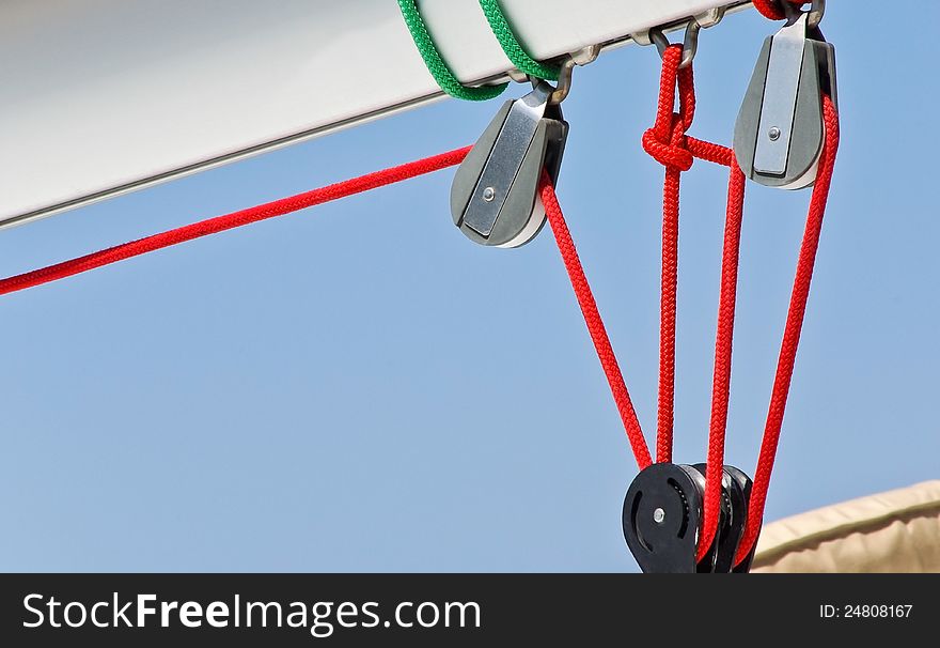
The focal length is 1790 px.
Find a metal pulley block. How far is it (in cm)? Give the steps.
Position in the image: (787, 106)
Edges: (770, 185), (809, 12)
Size in pixels = √((809 - 770)² + (185 - 12)²) = 177 px
Real size ≈ 10.3 cm
Depth = focal length × real size / size in pixels = 1790 × 10.3 / 177 = 104.2 cm
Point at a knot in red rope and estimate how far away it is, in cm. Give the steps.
Position in the image: (671, 119)
Edges: (668, 167), (677, 45)
Size in pixels = √((677 - 668)² + (167 - 45)²) = 122 px
Real size ≈ 7.5 cm
Depth = focal length × real size / size in pixels = 1790 × 7.5 / 122 = 110.0 cm
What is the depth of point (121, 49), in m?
1.24
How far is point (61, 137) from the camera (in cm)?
127.8
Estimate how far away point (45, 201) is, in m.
1.30
